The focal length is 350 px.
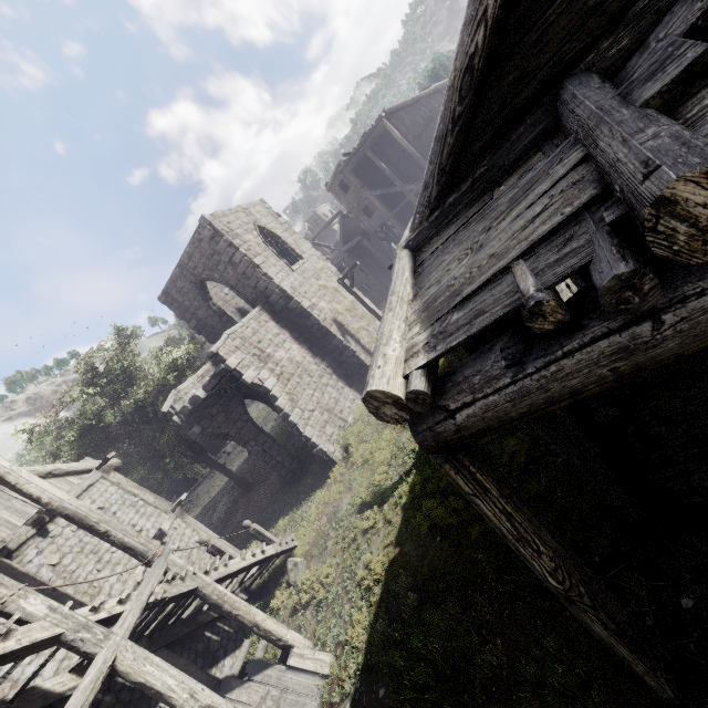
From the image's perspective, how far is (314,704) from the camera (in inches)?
298

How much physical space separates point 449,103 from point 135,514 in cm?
1401

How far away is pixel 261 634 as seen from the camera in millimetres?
8484

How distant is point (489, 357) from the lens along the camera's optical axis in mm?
2535

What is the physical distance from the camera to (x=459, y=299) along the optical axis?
2852 millimetres

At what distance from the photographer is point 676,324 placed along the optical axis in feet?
5.82

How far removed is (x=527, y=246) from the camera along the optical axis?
2.45 m

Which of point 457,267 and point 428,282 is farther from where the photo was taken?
point 428,282

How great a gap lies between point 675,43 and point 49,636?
960 centimetres

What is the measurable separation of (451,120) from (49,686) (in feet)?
36.5

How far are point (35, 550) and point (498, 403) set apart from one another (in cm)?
1163

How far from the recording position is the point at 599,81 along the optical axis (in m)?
2.72

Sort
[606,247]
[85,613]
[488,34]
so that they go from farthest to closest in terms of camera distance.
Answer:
[85,613]
[488,34]
[606,247]

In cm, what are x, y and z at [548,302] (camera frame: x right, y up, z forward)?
(114, 30, 208)

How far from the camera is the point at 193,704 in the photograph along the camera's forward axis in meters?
5.98

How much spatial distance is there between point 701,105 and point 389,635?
907 centimetres

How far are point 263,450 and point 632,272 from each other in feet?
54.0

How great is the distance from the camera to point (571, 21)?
286cm

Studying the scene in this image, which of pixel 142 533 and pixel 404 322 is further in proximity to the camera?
pixel 142 533

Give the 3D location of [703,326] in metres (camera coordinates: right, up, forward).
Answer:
(1.71, 0.13, 1.73)

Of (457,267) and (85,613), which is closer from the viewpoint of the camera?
(457,267)

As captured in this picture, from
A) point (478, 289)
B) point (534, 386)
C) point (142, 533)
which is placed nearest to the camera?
point (534, 386)

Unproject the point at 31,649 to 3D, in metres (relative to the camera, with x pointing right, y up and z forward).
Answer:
(-4.80, -4.40, 5.27)
